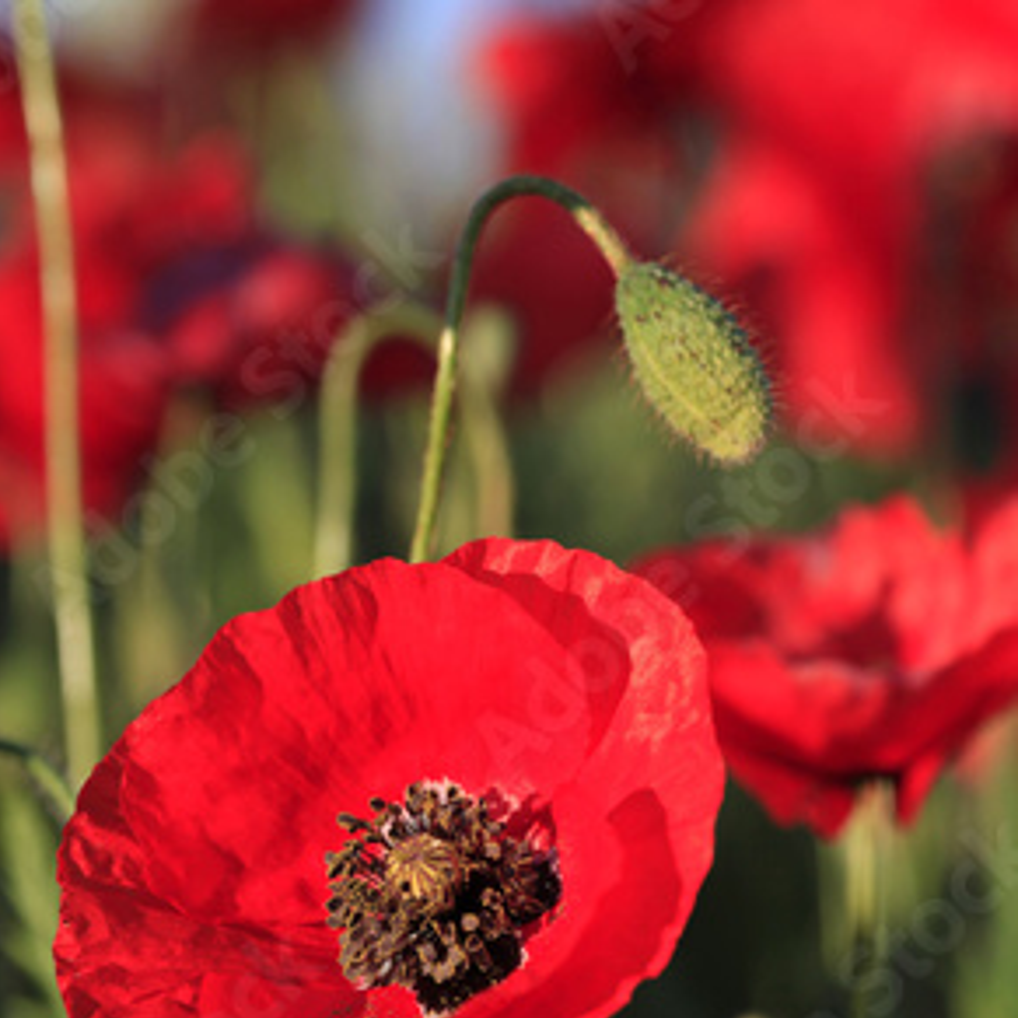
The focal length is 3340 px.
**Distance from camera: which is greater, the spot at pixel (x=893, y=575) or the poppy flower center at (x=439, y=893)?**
the spot at pixel (x=893, y=575)

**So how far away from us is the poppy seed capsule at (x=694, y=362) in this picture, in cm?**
Around 27.6 centimetres.

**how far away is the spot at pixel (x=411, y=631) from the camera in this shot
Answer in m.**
Maybe 0.280 metres.

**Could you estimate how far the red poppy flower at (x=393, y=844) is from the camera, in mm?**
Estimated at 293 millimetres.

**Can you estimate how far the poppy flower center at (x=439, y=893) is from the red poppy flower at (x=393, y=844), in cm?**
0.6 centimetres

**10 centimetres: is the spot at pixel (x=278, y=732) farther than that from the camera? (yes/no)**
Yes.

